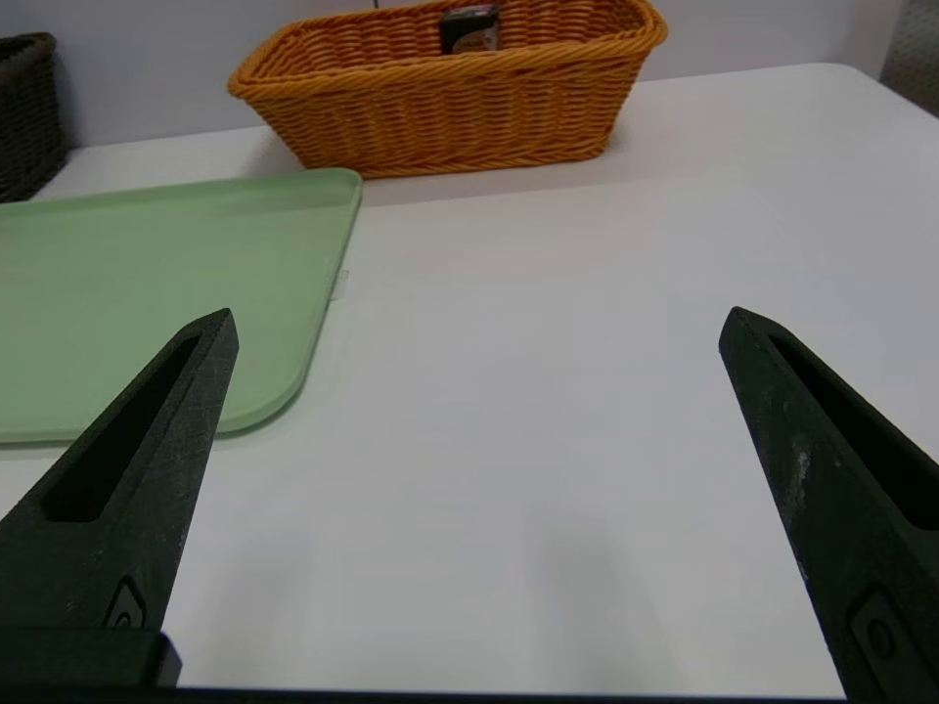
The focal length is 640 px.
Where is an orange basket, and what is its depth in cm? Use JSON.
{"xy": [383, 109], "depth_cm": 42.4}
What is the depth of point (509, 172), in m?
0.46
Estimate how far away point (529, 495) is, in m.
0.24
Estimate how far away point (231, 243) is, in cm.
42.5
